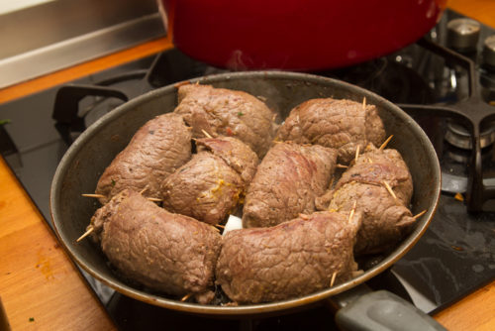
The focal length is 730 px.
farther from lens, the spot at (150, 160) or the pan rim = The spot at (150, 160).
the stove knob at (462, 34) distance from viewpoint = 0.834 meters.
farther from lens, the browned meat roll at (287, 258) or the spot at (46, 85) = The spot at (46, 85).
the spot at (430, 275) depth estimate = 0.587 meters.
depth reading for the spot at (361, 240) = 0.548 meters.
